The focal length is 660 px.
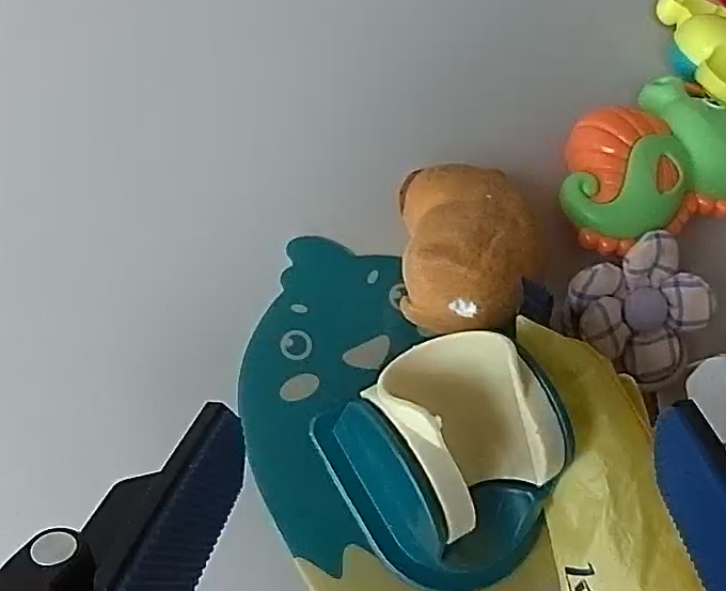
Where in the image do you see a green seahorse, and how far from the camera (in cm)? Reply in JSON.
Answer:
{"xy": [663, 161], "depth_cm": 16.5}

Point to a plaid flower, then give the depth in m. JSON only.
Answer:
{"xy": [643, 307], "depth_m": 0.160}

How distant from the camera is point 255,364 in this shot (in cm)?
15.6

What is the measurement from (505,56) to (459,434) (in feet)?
0.446

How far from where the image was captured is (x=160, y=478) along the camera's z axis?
9.0 centimetres

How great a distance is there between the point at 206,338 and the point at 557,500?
0.090 m

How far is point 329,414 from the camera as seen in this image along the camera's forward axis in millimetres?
154

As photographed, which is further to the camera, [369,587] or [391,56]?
[391,56]

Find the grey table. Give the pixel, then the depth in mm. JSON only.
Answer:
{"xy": [21, 219], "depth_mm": 162}

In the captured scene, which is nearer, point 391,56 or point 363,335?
point 363,335

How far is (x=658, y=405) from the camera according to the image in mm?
164

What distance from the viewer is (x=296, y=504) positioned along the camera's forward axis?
0.145m

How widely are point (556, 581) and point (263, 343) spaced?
9.2 centimetres

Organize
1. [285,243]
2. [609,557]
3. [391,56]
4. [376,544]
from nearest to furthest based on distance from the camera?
[609,557] < [376,544] < [285,243] < [391,56]

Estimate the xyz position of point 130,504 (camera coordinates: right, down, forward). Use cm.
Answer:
(-3.3, 2.9, 8.4)

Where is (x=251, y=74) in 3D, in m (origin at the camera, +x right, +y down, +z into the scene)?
(-0.035, -0.065, 0.188)

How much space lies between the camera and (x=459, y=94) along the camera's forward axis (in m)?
0.194

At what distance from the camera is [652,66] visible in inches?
8.37

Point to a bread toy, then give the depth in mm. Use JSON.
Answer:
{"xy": [467, 243], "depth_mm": 141}

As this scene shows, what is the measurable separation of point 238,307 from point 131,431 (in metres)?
0.041

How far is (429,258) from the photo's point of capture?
14.1 centimetres
